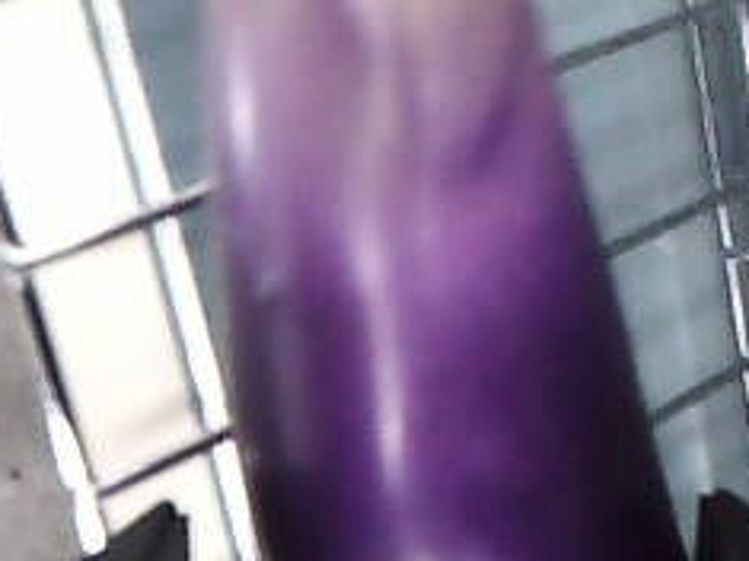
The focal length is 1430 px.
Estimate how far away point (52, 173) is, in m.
0.205
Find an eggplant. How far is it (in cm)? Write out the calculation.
Pixel: (447, 396)
Edge pixels: (229, 312), (596, 230)
Span in pixels = sqrt((596 - 229)^2 + (312 - 230)^2) = 376 px
True span ≈ 3.2 cm
Depth = focal length * true span / span in pixels = 1430 * 3.2 / 376 = 12.2 cm
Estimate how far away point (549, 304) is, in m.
0.115
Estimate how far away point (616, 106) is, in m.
0.269
